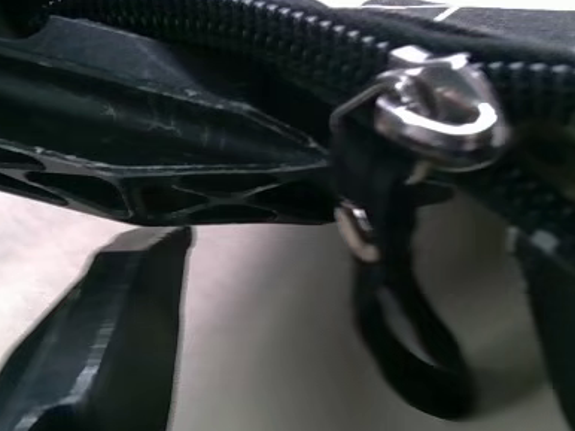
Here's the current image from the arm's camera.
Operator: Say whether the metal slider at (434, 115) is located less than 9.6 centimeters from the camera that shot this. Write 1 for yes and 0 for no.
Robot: 1
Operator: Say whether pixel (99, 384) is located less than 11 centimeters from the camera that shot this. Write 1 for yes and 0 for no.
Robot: 1
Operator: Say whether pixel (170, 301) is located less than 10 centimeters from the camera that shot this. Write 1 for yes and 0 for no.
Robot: 1
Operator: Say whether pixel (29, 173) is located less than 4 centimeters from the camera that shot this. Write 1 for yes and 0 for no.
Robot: 0
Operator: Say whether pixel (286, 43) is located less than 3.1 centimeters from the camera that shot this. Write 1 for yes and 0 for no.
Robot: 0
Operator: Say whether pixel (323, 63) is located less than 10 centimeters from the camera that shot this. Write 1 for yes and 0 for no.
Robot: 1
